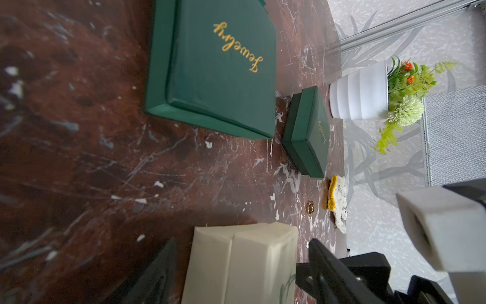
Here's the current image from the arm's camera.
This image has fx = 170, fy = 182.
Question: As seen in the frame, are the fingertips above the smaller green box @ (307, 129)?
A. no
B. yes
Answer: A.

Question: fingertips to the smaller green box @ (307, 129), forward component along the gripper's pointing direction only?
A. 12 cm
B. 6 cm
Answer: A.

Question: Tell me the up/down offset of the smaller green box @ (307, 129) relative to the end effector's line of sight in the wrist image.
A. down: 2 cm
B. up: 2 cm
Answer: B.

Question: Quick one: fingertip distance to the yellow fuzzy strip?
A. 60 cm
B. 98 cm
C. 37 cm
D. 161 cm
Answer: C.

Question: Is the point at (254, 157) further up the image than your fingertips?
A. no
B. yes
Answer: B.

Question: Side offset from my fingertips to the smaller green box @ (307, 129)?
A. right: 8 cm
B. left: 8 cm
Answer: A.

